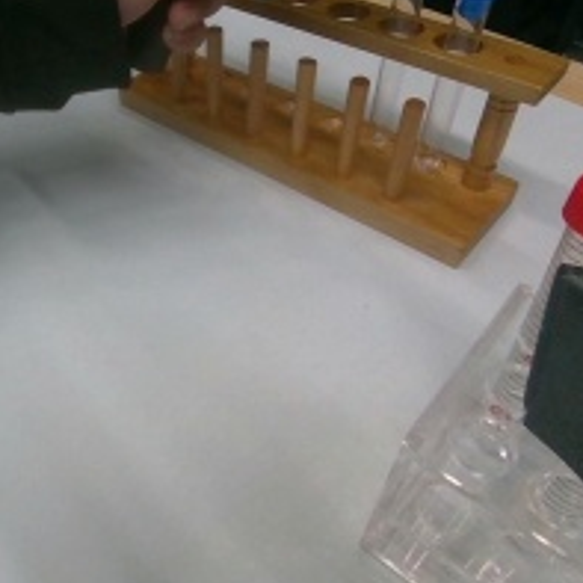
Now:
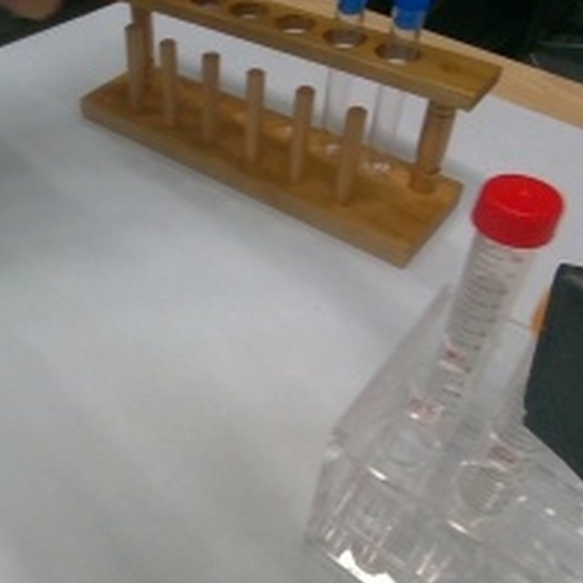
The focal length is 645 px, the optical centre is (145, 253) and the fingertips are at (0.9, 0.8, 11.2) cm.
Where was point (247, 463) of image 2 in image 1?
[296, 463]
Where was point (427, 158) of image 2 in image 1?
[484, 154]
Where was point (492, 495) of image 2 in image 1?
[567, 507]
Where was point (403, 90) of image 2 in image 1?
[461, 81]
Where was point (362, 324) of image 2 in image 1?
[414, 323]
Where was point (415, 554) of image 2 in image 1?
[473, 564]
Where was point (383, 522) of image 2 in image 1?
[444, 530]
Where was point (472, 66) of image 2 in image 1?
[538, 59]
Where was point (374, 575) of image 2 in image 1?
out of view
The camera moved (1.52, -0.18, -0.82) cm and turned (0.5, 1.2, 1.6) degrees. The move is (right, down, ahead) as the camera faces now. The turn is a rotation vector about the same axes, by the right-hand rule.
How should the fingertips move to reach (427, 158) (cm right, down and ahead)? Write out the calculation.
Same point in image 1: (484, 154)
Lens distortion: small
Corrected for the turn = (484, 154) rotated by (-0.5, -1.2, -1.6) degrees = (464, 152)
Shift in x = 464 − 427 = 37 px
Pixels from centre = 464 − 145 = 319 px
Depth = (focal length × move right − pixels from centre × move ahead) ÷ shift = (645 × 1.52 − 319 × (-0.82)) ÷ 37 = (980.4 − (-261.58)) ÷ 37 = 1241.98 ÷ 37 = 33.6 cm
Right of the camera ≈ 14.8 cm
Down from the camera ≈ -5.0 cm
Offset = (right, down, depth) − fingertips = (14.8, -5.0, 33.6) − (0.9, 0.8, 11.2) = (13.9, -5.8, 22.4) cm
If I closed now, would that point be between the fingertips? no
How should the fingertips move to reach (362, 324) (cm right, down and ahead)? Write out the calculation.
Same point in image 1: (414, 323)
Lens distortion: small
Corrected for the turn = (414, 323) rotated by (-0.5, -1.2, -1.6) degrees = (400, 321)
Shift in x = 400 − 362 = 38 px
Pixels from centre = 400 − 145 = 255 px
Depth = (focal length × move right − pixels from centre × move ahead) ÷ shift = (645 × 1.52 − 255 × (-0.82)) ÷ 38 = (980.4 − (-209.1)) ÷ 38 = 1189.5 ÷ 38 = 31.3 cm
Right of the camera = (x − centre x) × depth ÷ focal length = (362 − 145) × 31.3 ÷ 645 = 10.5 cm
Down from the camera = (y − centre y) × depth ÷ focal length = (324 − 253) × 31.3 ÷ 645 = 3.4 cm
Offset = (right, down, depth) − fingertips = (10.5, 3.4, 31.3) − (0.9, 0.8, 11.2) = (9.6, 2.6, 20.1) cm
If I closed now, would that point be between the fingertips? no
